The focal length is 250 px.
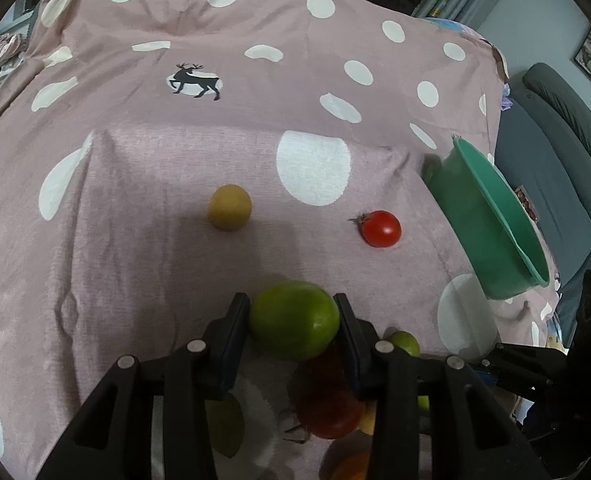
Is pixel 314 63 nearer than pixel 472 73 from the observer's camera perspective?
Yes

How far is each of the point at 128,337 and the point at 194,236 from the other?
69 millimetres

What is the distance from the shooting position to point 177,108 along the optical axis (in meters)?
0.18

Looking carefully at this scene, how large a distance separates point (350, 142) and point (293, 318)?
0.559ft

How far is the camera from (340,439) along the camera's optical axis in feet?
0.33

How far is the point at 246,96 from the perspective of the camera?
0.773 feet

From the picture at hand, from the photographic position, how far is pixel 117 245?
98 mm

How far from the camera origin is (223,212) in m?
0.13

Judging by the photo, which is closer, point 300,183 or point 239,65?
point 300,183

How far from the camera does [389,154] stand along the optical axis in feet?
0.72

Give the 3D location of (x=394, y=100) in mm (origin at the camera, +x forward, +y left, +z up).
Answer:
(425, -209, 294)

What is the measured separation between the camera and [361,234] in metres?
0.19

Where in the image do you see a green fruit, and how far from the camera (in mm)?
(295, 325), 85 mm

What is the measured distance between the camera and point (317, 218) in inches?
7.00

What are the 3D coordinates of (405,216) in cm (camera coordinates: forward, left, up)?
(19.9, -9.7, 2.1)

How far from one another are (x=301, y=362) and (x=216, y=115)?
20.8 centimetres

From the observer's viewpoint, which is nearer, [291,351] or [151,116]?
[291,351]

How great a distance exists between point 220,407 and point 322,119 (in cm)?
29.1
